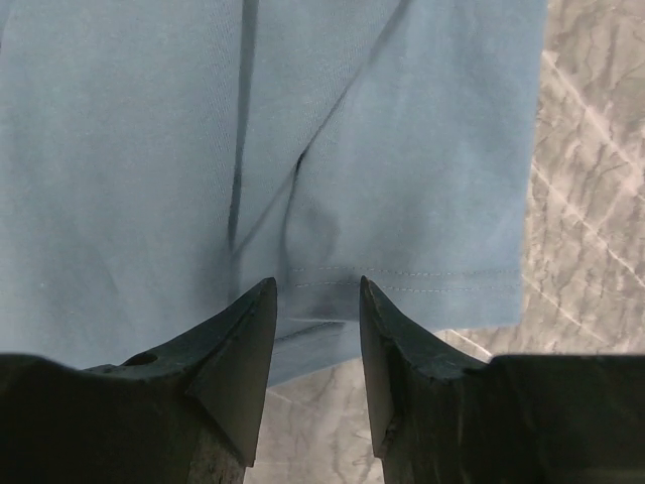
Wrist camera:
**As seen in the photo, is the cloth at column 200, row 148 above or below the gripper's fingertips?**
above

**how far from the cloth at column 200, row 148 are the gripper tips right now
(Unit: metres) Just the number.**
0.06

